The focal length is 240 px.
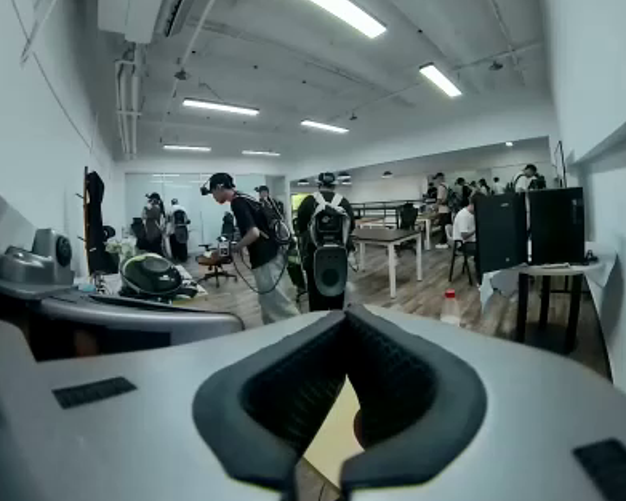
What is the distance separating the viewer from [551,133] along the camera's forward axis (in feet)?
8.115

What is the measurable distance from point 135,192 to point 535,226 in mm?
7230

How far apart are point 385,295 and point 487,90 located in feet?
13.331

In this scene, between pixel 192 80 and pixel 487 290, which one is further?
pixel 192 80

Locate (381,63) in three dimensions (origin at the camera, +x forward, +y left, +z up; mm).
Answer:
(2828, -993, 2808)

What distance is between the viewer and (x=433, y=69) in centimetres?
213.3

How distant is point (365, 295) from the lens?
3153mm

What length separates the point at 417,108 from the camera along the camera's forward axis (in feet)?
13.848

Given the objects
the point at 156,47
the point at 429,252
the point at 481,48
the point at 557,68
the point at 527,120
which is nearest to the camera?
the point at 557,68

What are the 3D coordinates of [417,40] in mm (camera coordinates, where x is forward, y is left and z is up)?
(2193, -1325, 2710)

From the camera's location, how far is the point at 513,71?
2.272 m

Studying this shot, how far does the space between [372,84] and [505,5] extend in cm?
261.2

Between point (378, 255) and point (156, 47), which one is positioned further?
point (378, 255)

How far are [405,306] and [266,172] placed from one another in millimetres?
4464

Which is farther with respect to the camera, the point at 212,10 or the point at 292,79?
the point at 292,79

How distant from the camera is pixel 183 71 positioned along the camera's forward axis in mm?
2112

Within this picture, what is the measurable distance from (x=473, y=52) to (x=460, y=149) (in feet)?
6.572

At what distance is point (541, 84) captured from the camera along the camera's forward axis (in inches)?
89.69

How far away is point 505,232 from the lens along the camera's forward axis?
3.920 feet

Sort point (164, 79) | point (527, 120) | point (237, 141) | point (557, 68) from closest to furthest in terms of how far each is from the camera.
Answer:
1. point (557, 68)
2. point (527, 120)
3. point (164, 79)
4. point (237, 141)

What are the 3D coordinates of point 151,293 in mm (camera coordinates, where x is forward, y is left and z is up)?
(1319, 917, -280)

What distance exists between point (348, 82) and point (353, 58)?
3.196ft

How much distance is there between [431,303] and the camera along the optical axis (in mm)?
2601
